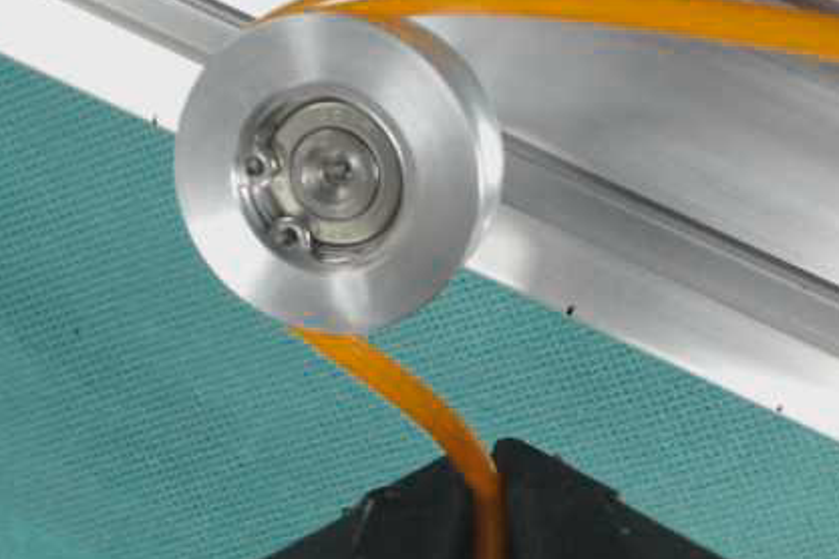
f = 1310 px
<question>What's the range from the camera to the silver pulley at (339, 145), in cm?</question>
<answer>13.0 cm</answer>
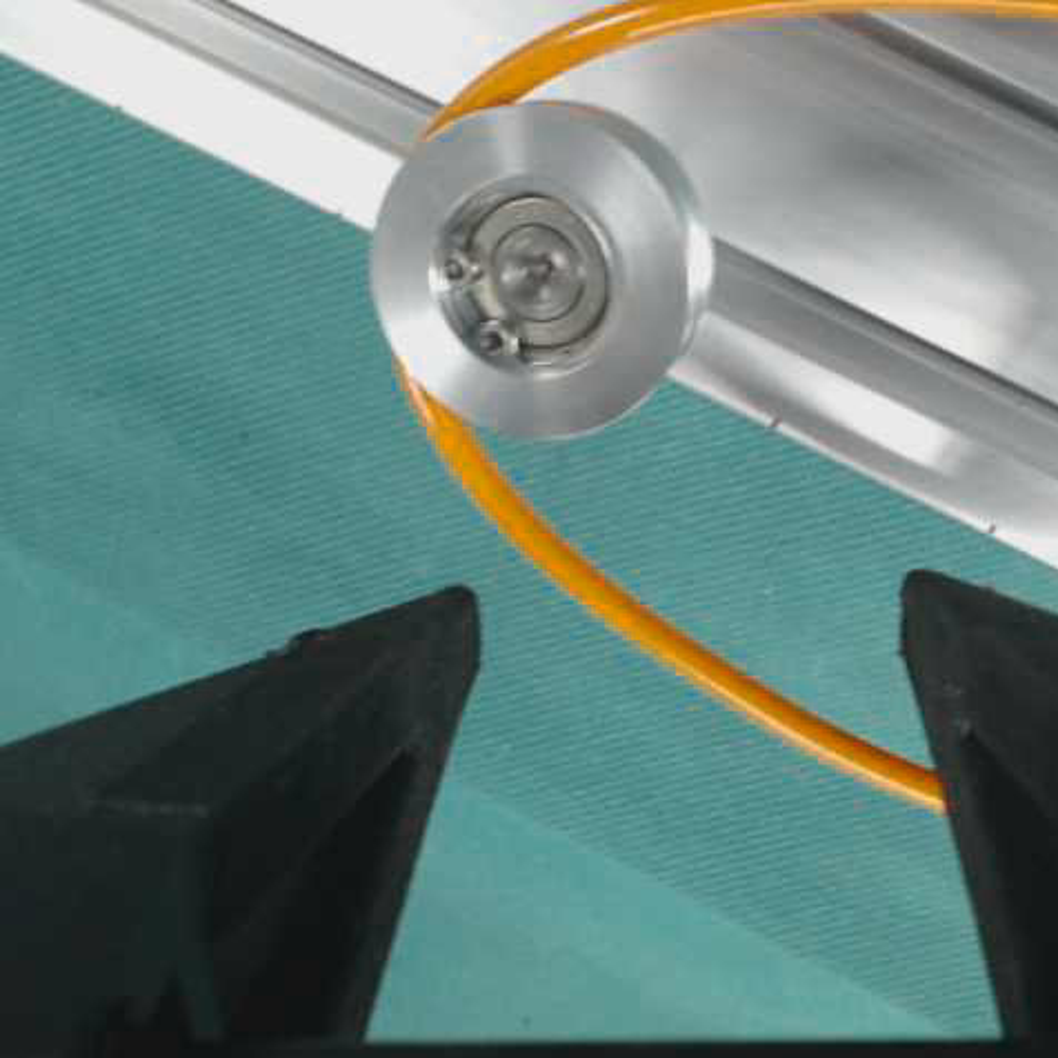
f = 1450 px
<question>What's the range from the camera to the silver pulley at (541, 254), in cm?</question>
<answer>14.1 cm</answer>
